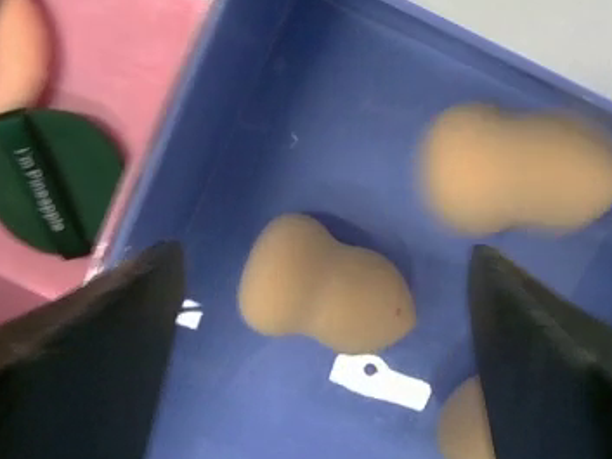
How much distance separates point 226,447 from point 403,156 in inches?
4.91

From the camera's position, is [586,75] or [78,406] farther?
[586,75]

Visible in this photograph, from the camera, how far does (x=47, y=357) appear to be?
0.290 ft

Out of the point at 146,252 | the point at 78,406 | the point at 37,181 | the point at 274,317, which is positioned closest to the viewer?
the point at 78,406

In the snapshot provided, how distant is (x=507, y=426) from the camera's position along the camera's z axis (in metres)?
0.111

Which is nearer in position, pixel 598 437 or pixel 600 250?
pixel 598 437

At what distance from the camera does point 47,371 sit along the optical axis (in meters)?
0.088

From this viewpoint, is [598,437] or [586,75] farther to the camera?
[586,75]

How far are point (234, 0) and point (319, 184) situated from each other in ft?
0.277

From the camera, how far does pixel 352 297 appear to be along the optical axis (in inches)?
7.97

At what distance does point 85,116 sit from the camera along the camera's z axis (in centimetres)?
23.2

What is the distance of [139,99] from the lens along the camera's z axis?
0.229 meters

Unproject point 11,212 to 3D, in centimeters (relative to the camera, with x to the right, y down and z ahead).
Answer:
(-9.9, -0.6, 23.6)

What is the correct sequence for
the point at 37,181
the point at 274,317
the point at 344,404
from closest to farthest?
the point at 274,317
the point at 37,181
the point at 344,404

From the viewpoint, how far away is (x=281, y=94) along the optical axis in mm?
224

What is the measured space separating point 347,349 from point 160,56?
11.3cm

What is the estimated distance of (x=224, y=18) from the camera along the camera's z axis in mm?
156

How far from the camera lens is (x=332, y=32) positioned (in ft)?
0.710

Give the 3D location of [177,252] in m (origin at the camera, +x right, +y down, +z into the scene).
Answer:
(-0.027, 0.005, 0.149)

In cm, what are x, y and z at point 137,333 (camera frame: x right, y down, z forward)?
(-2.9, 1.8, 12.2)

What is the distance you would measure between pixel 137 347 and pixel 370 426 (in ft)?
0.474

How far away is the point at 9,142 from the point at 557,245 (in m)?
0.181

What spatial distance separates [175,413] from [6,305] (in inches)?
2.77
